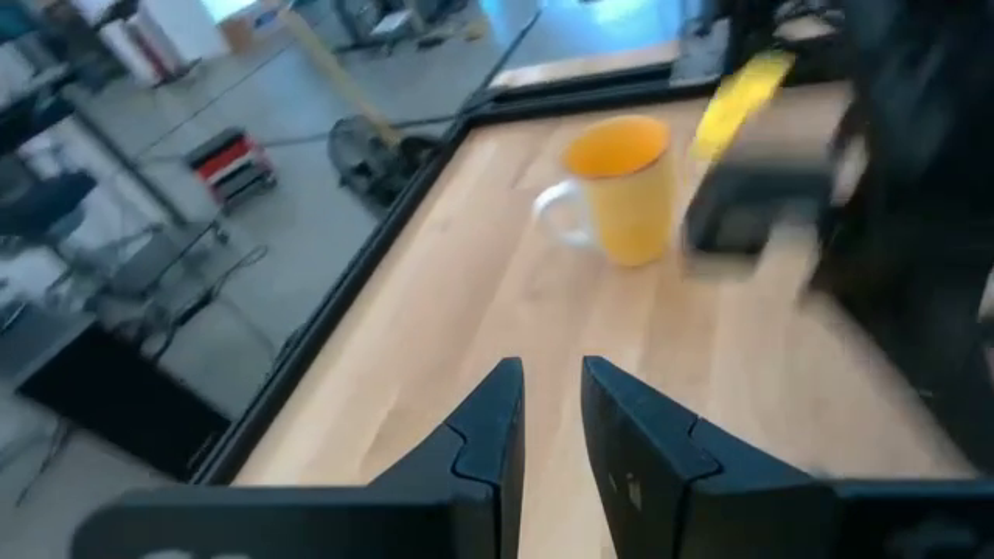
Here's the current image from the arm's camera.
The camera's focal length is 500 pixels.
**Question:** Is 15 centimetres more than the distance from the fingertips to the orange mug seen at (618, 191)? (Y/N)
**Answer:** N

